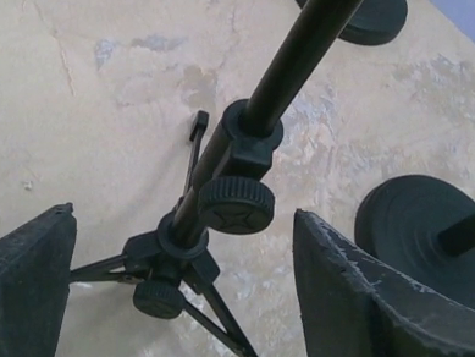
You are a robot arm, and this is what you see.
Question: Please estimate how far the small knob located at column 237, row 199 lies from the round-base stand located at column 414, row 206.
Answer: 9.4 inches

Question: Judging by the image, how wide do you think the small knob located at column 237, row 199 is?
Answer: 0.8 inches

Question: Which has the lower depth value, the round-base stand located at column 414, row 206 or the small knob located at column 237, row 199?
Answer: The small knob

